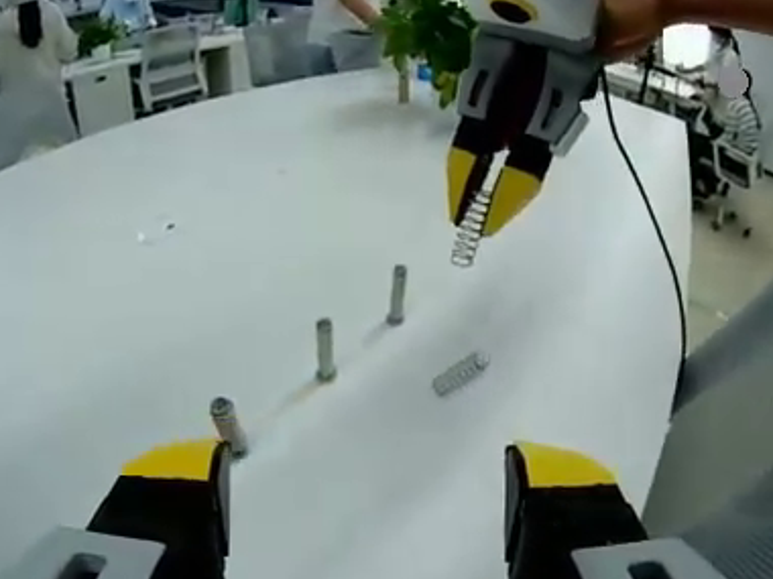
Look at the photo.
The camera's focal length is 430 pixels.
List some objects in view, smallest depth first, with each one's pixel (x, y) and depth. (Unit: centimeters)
small metal cylinder: [224, 419]; 23.2 cm
small metal cylinder: [326, 358]; 31.1 cm
small metal cylinder: [395, 315]; 38.1 cm
gray mesh chair: [359, 49]; 148.8 cm
white office chair: [737, 171]; 208.4 cm
white cabinet: [102, 98]; 226.7 cm
green potted plant: [96, 35]; 259.1 cm
white office chair: [171, 74]; 261.2 cm

